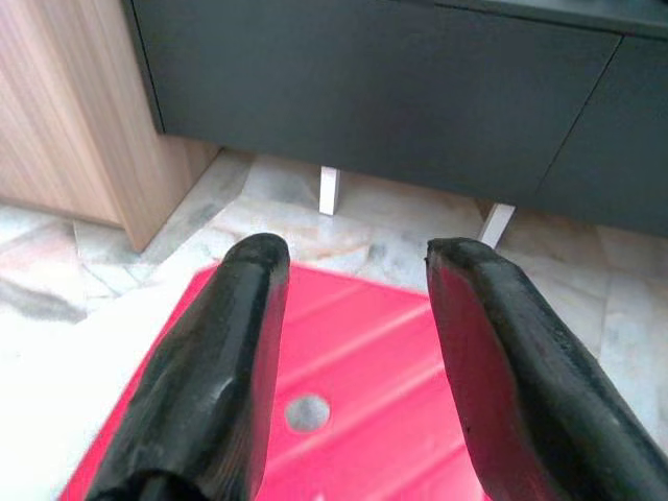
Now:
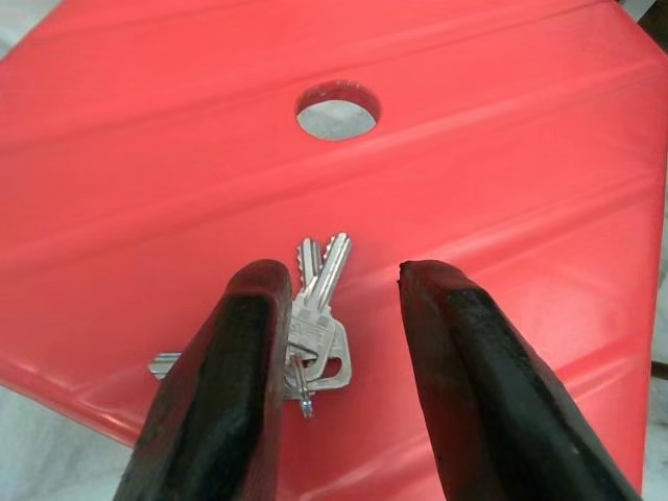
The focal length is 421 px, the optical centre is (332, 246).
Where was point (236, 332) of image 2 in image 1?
on the gripper
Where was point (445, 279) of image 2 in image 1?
on the gripper
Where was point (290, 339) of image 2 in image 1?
out of view
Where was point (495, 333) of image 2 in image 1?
on the gripper
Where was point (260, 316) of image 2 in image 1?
on the gripper
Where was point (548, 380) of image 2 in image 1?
on the gripper
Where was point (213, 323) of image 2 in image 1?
on the gripper
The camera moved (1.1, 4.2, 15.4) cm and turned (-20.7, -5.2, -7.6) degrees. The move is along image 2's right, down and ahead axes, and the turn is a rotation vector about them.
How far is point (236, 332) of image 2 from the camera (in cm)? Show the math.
In image 1: it moves with the camera, so can't triangulate
Depth by eye ≈ 6.5 cm
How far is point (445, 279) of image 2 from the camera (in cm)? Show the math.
In image 1: it moves with the camera, so can't triangulate
Depth by eye ≈ 7.9 cm
